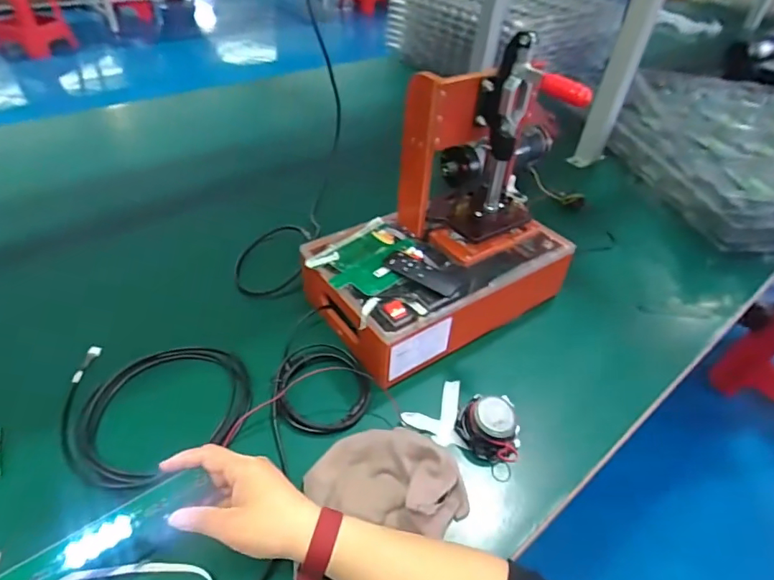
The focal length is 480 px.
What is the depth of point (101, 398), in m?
0.53
